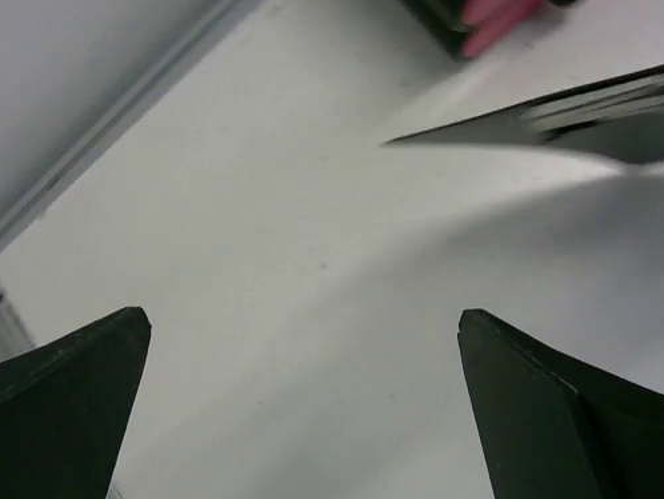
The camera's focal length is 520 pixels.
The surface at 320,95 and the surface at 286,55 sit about 5 centimetres from each other.
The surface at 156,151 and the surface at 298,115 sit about 15 centimetres from each other.
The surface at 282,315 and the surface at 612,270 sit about 28 centimetres from each other.
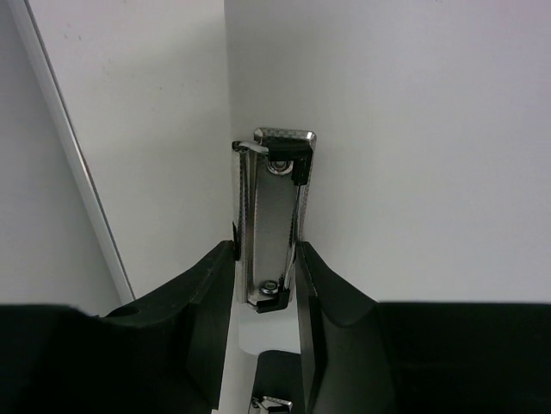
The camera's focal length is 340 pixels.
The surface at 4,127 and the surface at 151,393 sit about 38 centimetres from each other.
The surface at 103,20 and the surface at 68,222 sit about 23 centimetres from each other.
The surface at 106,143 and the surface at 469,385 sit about 27 centimetres from each other.
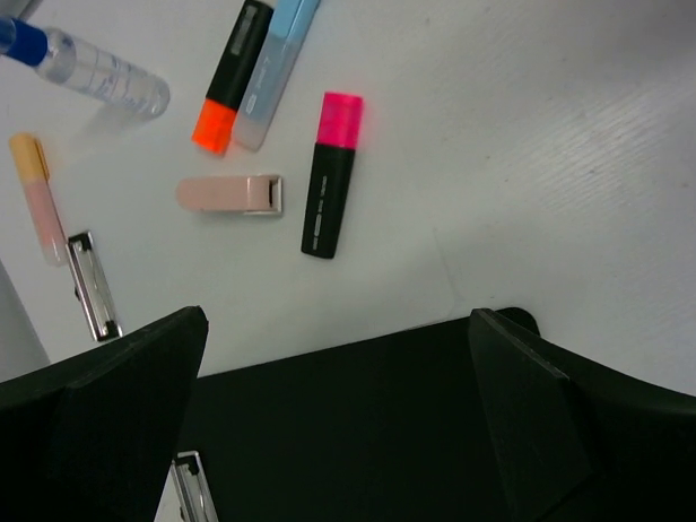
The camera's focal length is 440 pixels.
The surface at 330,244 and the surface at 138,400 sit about 19 centimetres from each other.
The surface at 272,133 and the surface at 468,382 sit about 21 centimetres from each other.
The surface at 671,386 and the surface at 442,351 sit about 12 centimetres from each other.
